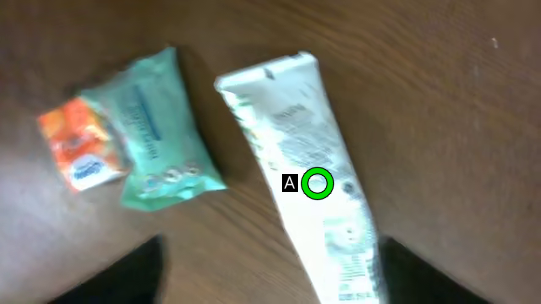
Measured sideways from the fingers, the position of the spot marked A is 34 mm right.
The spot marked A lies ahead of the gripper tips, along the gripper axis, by 95 mm.
